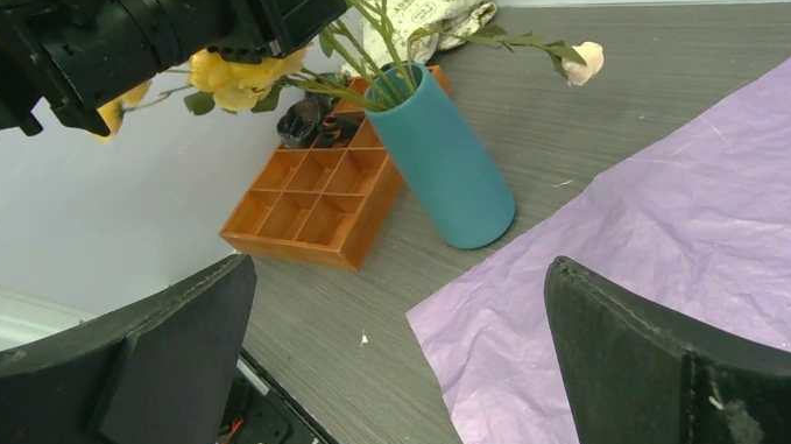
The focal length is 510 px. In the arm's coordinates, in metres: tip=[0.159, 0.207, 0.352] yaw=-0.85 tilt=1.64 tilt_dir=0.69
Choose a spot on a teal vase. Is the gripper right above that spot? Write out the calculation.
Teal vase: pixel (440, 156)
Going straight down, the gripper lands: below the image
Error right in the image ≈ -0.057 m
Error up in the image ≈ 0.284 m
Image right, in the arm's axes = (cos(yaw), sin(yaw)) = (cos(-0.85), sin(-0.85)) = (0.660, -0.751)
Image up, in the arm's axes = (-sin(yaw), cos(yaw)) = (0.751, 0.660)
Move = error right × image right + error up × image up = -0.057 × (0.660, -0.751) + 0.284 × (0.751, 0.660) = (0.176, 0.230) m
Target = tip + move = (0.159, 0.207) + (0.176, 0.230) = (0.335, 0.437) m
Distance to move = √(0.176² + 0.230²) = 0.290 m
Lined up (within 0.02 m)? 0.290 ≥ 0.02, so no
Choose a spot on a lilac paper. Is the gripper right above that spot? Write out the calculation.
Lilac paper: pixel (742, 223)
Going straight down, the gripper lands: below the image
Error right in the image ≈ 0.176 m
Error up in the image ≈ 0.215 m
Image right, in the arm's axes = (cos(yaw), sin(yaw)) = (cos(-0.85), sin(-0.85)) = (0.660, -0.751)
Image up, in the arm's axes = (-sin(yaw), cos(yaw)) = (0.751, 0.660)
Move = error right × image right + error up × image up = 0.176 × (0.660, -0.751) + 0.215 × (0.751, 0.660) = (0.278, 0.010) m
Target = tip + move = (0.159, 0.207) + (0.278, 0.010) = (0.437, 0.217) m
Distance to move = √(0.278² + 0.010²) = 0.278 m
Lined up (within 0.02 m)? 0.278 ≥ 0.02, so no
